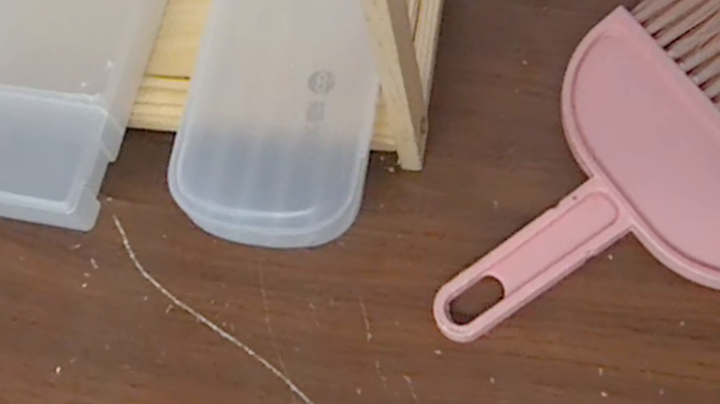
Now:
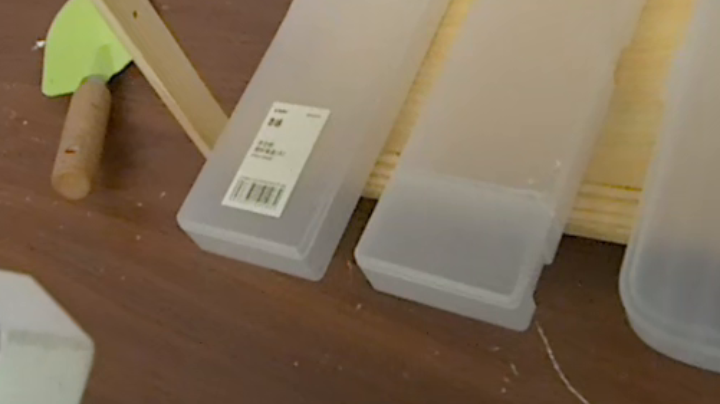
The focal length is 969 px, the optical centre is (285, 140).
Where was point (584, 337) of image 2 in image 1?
[157, 223]
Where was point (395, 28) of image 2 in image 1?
out of view
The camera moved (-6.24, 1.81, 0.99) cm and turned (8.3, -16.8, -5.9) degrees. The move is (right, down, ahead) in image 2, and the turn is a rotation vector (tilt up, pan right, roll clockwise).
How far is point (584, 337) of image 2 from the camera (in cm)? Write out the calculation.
Match in image 1: (157, 223)
Lens distortion: small, but non-square pixels can throw off triangulation
Depth ~ 39.5 cm
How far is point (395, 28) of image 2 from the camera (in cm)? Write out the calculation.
Match in image 1: out of view, so can't triangulate
Depth ~ 47.5 cm
